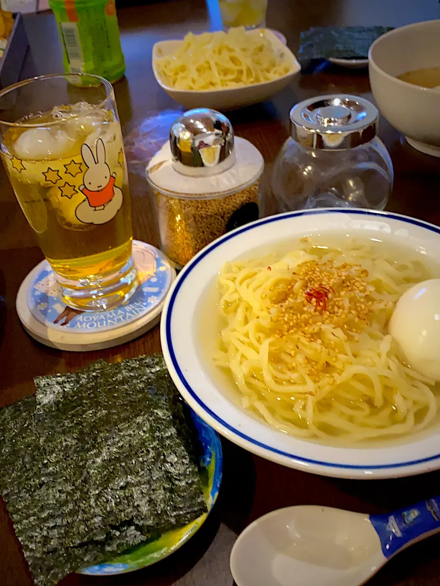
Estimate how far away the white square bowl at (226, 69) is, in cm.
44.8
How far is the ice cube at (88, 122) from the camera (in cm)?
24.4
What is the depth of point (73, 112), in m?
0.28
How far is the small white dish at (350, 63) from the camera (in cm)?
52.6
